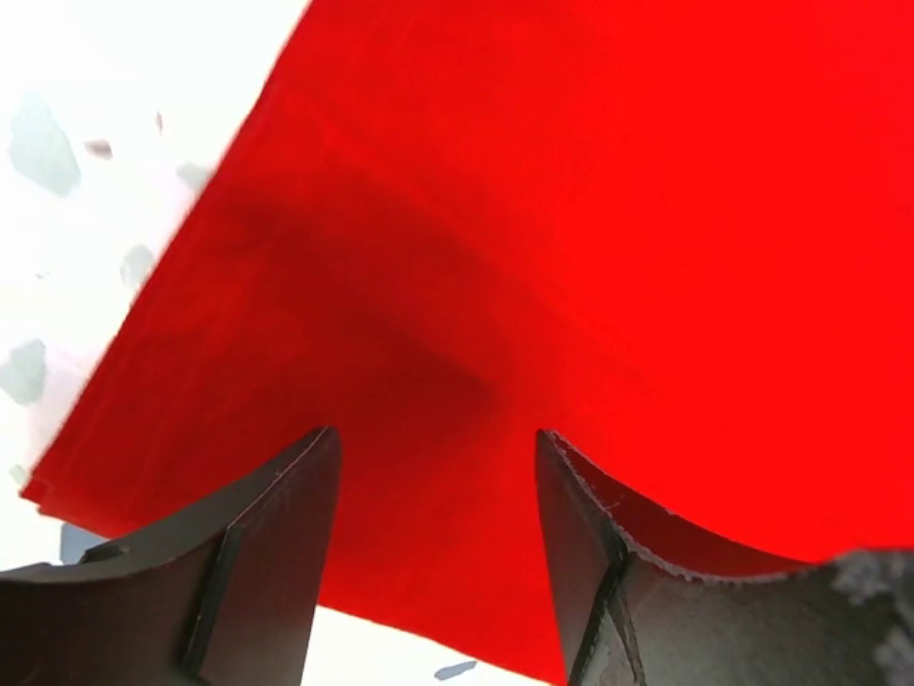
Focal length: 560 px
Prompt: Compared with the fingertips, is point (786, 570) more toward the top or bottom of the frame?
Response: Bottom.

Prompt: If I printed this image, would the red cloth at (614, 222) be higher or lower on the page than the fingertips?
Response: Higher.

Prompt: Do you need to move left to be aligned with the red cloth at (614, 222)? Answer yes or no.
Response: No.

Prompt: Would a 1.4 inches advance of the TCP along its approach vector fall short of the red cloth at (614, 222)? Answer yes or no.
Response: Yes.

